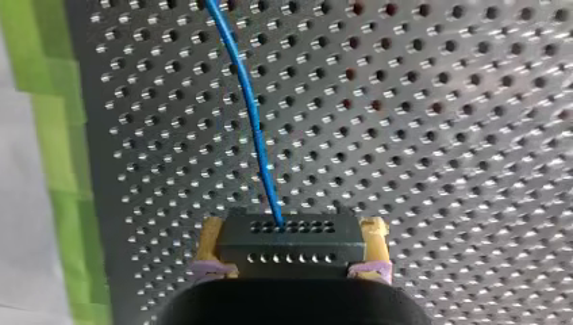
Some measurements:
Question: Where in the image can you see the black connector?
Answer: (291, 245)

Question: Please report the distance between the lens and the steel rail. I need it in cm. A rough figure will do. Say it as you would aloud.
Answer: Steel rail not found.

